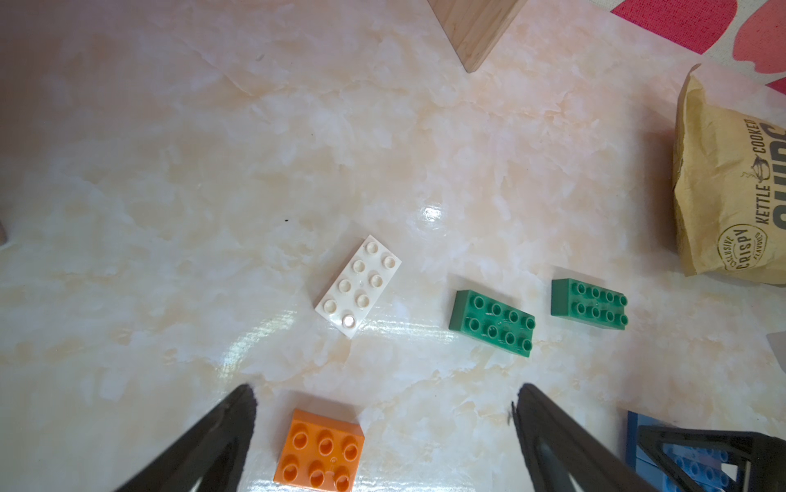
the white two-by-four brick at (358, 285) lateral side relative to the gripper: Left
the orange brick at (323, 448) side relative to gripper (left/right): Left
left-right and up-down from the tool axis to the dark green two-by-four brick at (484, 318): Right 76 millimetres and down 61 millimetres
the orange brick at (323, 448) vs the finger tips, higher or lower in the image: Lower
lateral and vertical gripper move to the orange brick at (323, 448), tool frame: Left 41 millimetres and down 97 millimetres
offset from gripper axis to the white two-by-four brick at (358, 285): Left 21 millimetres and down 27 millimetres
